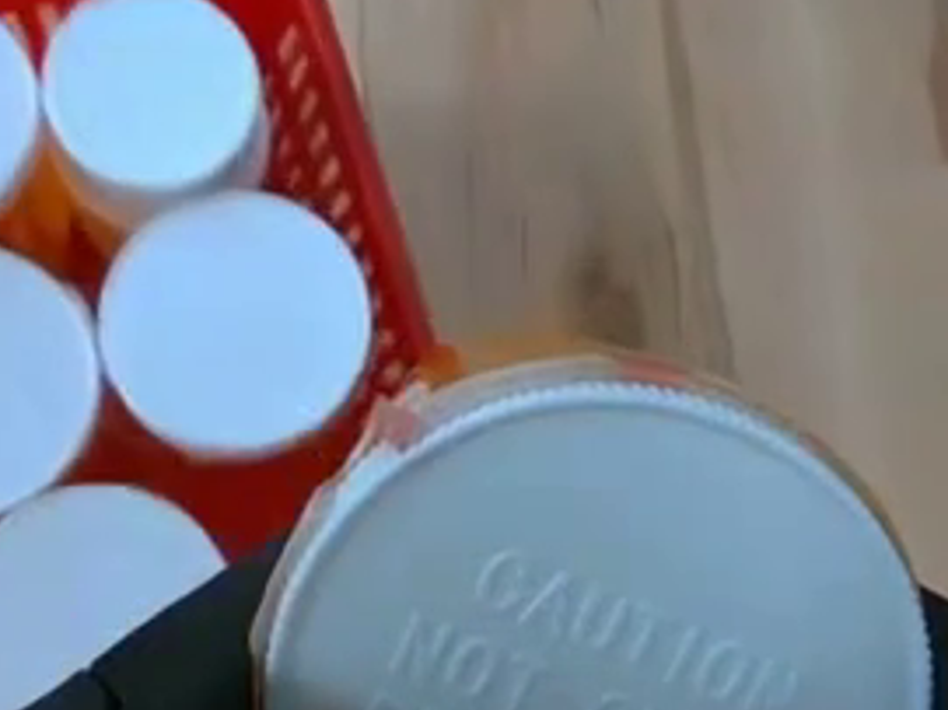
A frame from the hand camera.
If you kept only the pixel columns with index above width / 2, would the round white cap at pixel [232, 306] still be visible? Answer: no
If the robot turns its camera a little to the right, does the matt white cap at pixel [99, 550] move toward the middle of the view? Answer: no
